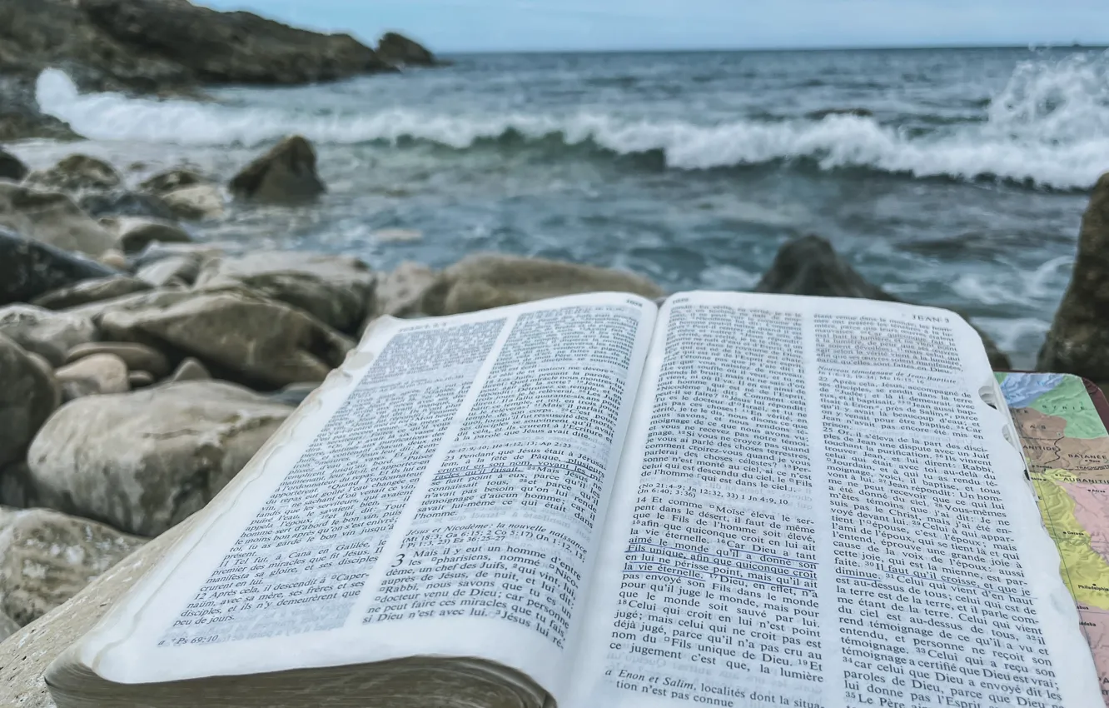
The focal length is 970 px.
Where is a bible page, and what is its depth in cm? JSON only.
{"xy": [407, 507], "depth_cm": 29.8}
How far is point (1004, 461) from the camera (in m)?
0.310
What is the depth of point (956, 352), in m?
0.356
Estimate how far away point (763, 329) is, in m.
0.374
